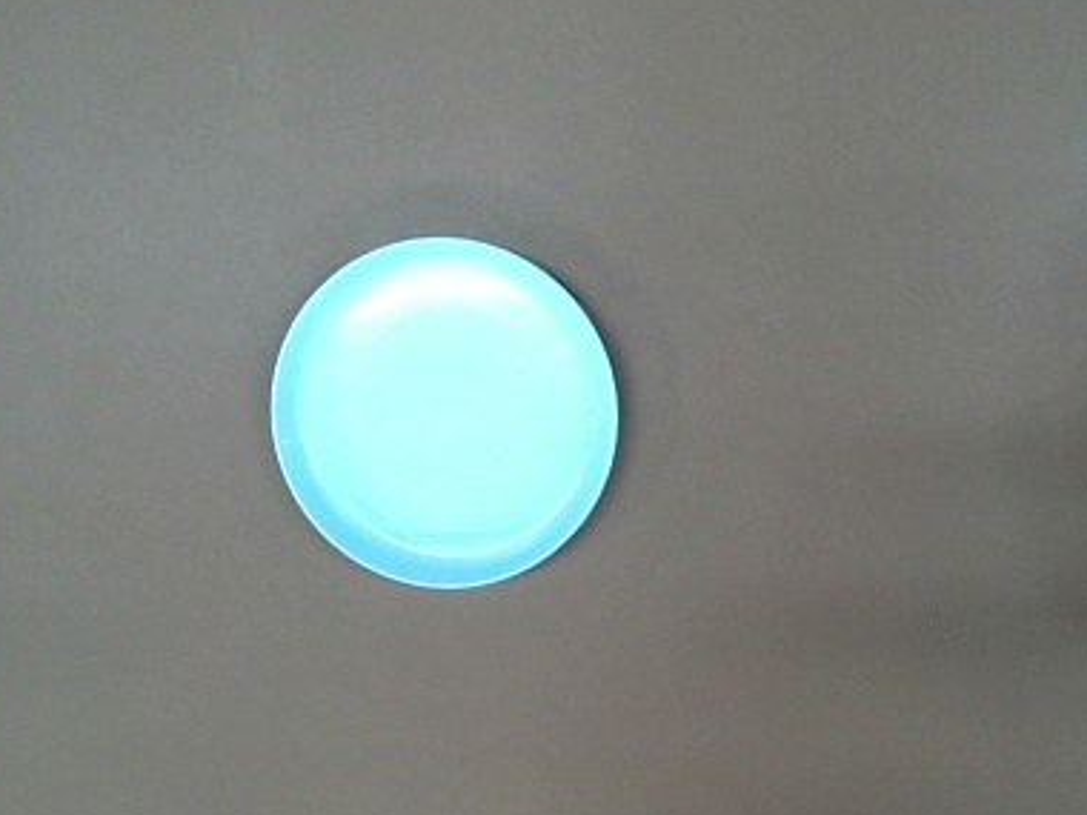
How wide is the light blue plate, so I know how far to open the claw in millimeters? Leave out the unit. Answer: 184
